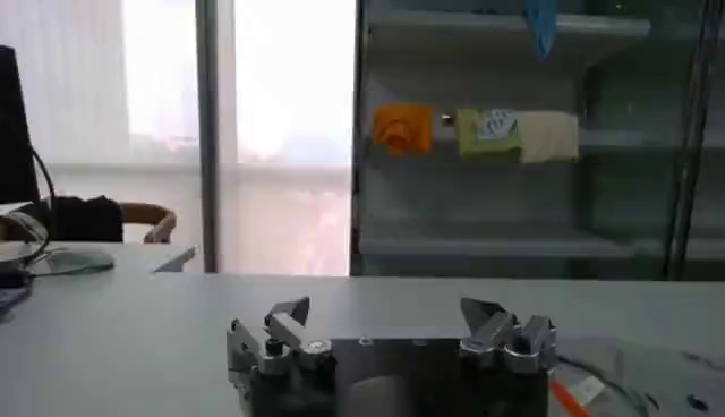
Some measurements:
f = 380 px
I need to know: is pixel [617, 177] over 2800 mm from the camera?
no
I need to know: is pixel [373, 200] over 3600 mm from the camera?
no
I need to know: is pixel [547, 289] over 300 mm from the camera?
yes
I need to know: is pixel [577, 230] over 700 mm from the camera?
yes
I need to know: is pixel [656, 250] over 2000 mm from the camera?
no
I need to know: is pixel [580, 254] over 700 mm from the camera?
yes
